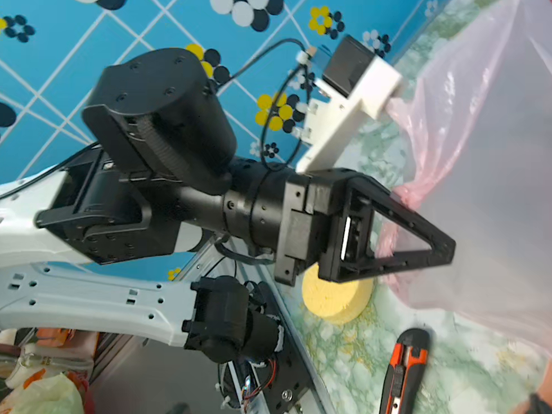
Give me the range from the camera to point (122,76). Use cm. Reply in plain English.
Roughly 24.2 centimeters from the viewpoint.
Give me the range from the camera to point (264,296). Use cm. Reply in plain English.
Roughly 62.4 centimeters from the viewpoint.
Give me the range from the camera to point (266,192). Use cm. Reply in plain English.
Roughly 25.1 centimeters from the viewpoint.
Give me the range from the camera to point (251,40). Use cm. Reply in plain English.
Roughly 67.2 centimeters from the viewpoint.
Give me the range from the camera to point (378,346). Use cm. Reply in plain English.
Roughly 44.7 centimeters from the viewpoint.
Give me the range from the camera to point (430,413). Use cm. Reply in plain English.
Roughly 37.0 centimeters from the viewpoint.
